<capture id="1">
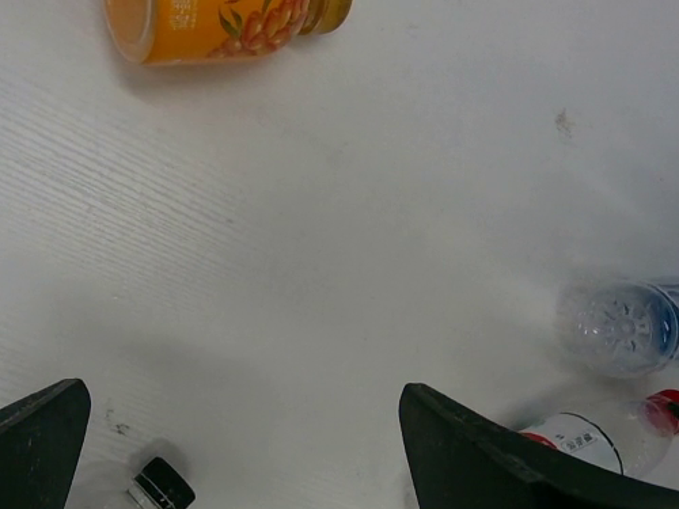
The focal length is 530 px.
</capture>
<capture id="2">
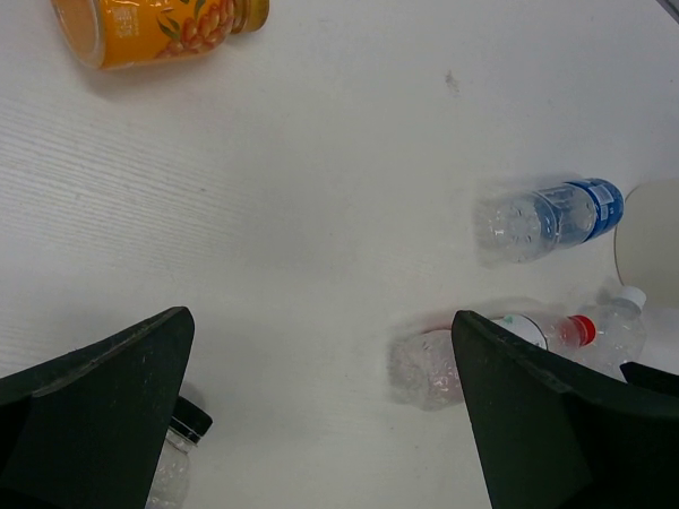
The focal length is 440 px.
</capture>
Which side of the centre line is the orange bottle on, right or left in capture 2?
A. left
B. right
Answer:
A
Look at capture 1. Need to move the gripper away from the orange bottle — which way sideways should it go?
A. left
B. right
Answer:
B
